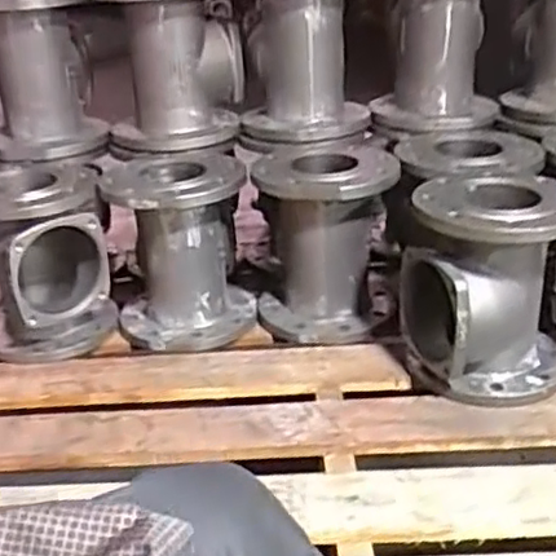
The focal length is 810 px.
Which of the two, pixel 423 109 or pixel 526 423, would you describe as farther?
pixel 423 109

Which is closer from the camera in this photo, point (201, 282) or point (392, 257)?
point (201, 282)

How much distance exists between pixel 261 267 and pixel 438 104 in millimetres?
394

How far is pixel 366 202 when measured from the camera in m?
1.15

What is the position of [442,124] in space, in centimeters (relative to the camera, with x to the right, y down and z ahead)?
(25.4, -23.6, 126.6)

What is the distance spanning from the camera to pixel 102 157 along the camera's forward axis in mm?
1300

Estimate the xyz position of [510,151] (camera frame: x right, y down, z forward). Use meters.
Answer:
(0.330, -0.179, 1.170)

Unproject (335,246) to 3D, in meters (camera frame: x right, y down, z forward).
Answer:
(0.082, -0.045, 1.162)

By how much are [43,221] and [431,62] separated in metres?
0.65

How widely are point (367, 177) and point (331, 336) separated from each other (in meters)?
0.24

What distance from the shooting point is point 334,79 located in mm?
1280

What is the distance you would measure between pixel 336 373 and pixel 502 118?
51.3cm

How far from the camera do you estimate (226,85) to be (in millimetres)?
1350

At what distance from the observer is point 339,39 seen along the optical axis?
1.24 meters

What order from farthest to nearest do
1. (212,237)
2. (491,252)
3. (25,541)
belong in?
(212,237)
(491,252)
(25,541)

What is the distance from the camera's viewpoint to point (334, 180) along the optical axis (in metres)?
1.10

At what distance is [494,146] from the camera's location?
1.19 metres

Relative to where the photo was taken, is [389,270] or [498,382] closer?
[498,382]

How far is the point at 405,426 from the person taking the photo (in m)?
1.01

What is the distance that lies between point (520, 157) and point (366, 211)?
224mm

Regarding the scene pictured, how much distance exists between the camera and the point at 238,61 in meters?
1.32

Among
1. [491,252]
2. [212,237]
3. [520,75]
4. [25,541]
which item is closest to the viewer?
[25,541]

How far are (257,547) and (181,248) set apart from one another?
0.86 metres
